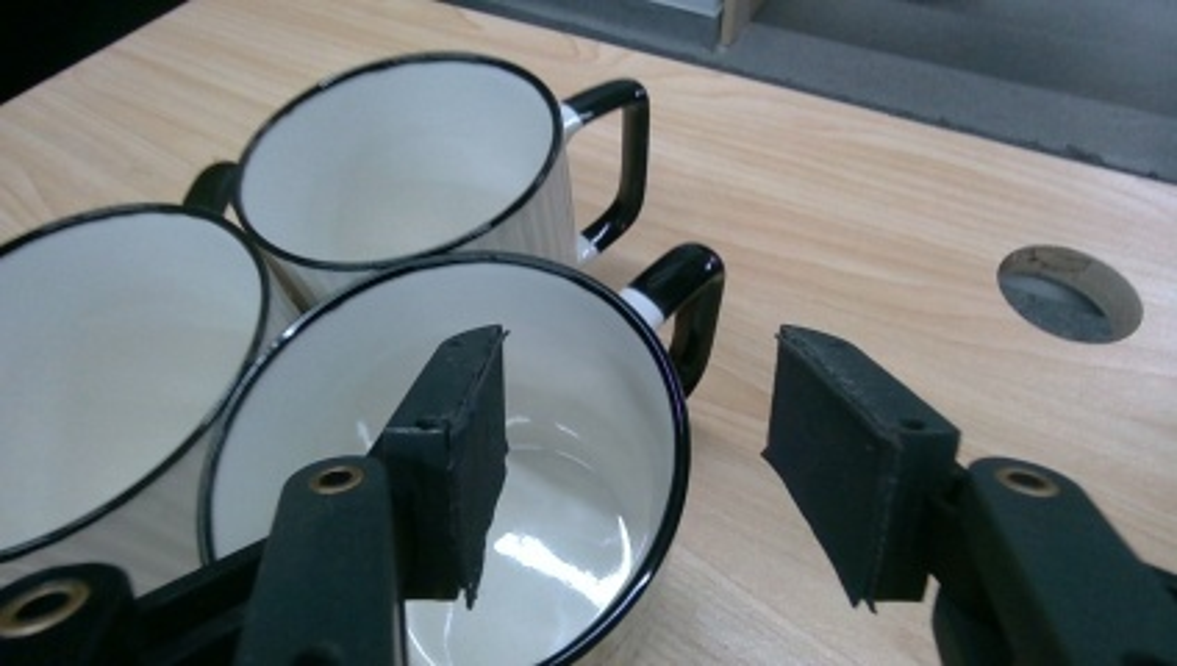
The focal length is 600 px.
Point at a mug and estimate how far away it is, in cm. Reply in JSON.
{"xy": [406, 165], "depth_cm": 19.2}
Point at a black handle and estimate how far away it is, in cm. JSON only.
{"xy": [614, 95], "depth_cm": 19.0}
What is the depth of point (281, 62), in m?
0.369
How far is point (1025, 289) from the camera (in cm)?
24.1
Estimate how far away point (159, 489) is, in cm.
10.9
